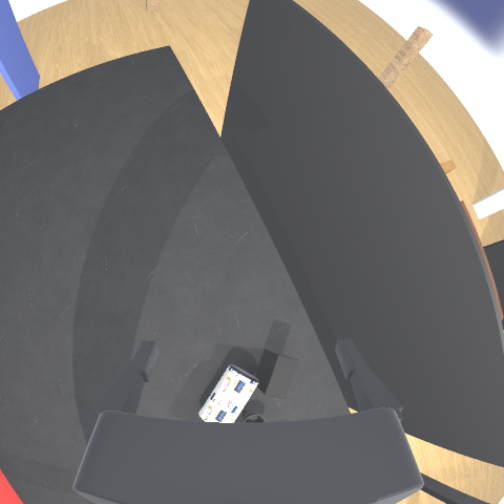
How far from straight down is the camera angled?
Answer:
19°.
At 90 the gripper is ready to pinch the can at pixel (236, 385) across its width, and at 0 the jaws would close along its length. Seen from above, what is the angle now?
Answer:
58°.
